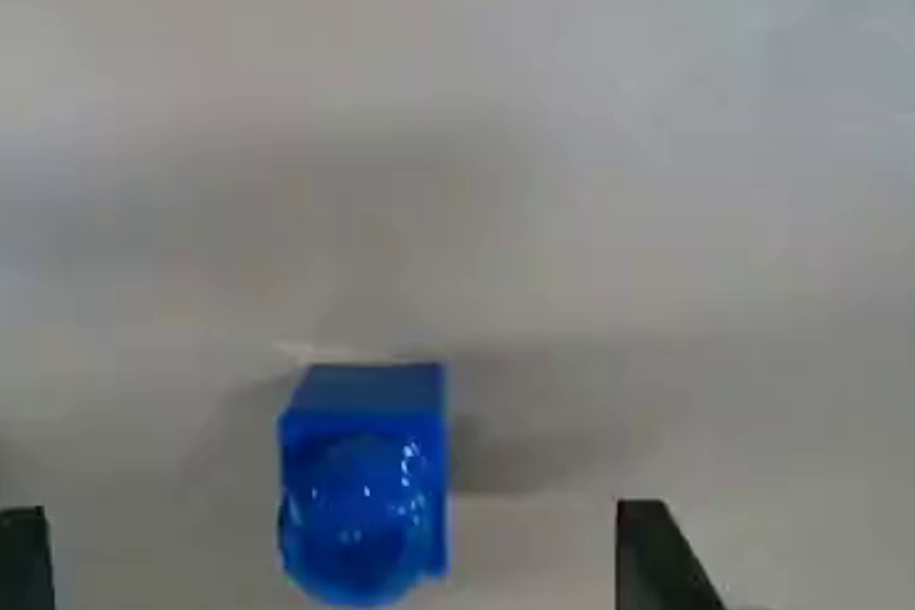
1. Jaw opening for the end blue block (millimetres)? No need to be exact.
For the end blue block, the width is 32 millimeters.
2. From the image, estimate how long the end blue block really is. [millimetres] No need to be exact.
Judging from the image, the end blue block is about 51 millimeters long.
